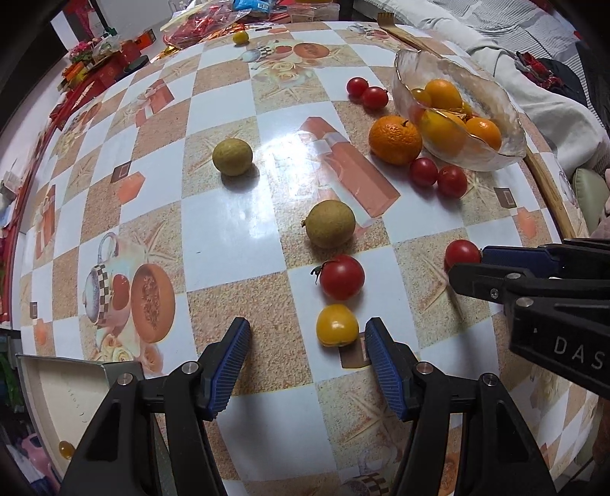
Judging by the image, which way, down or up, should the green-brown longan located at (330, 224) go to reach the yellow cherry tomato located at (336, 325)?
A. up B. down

B

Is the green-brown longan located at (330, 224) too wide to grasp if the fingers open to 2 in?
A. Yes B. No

B

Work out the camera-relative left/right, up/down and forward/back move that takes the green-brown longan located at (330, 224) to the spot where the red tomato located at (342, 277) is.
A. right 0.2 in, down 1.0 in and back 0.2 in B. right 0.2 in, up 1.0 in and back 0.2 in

A

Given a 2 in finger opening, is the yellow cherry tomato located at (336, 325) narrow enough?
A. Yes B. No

A

